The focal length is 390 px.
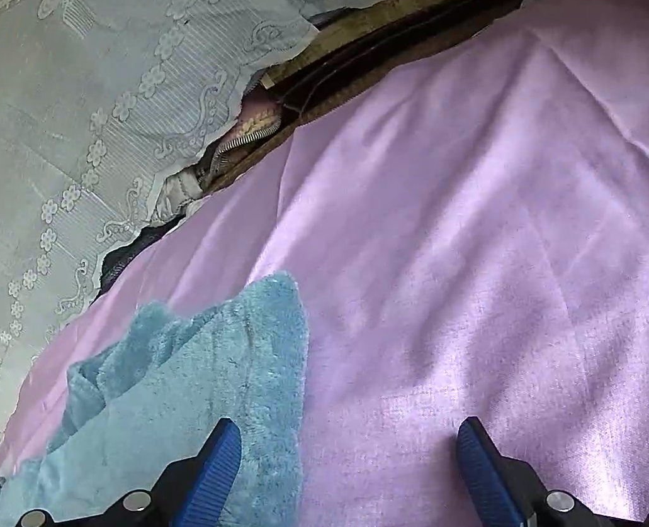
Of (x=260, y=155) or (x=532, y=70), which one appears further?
(x=260, y=155)

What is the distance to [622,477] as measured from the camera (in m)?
0.06

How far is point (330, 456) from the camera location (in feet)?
0.42

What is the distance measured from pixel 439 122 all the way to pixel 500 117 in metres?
0.05

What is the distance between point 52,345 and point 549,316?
32.24 inches

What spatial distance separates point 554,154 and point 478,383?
134mm

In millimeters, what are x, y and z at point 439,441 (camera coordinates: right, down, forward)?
(36, 55, 108)

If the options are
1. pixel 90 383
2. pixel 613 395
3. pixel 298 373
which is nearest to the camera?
pixel 613 395

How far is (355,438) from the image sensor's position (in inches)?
5.08

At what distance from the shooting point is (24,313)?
27.80 inches

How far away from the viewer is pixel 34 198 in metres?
0.59

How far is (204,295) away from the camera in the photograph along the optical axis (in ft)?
1.06

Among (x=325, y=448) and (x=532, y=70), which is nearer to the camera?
(x=325, y=448)

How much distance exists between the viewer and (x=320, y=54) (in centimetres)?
48.6

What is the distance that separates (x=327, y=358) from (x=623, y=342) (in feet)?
0.41

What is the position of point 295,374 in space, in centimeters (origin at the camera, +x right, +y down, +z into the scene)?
(-1.3, 4.7, 15.9)

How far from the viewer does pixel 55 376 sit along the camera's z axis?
509 mm

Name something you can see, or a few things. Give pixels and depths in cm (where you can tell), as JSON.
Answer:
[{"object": "white lace cover", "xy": [33, 117]}, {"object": "fluffy blue fleece garment", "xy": [197, 400], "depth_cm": 17.5}, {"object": "pink bedsheet", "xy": [537, 273], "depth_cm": 13.2}]
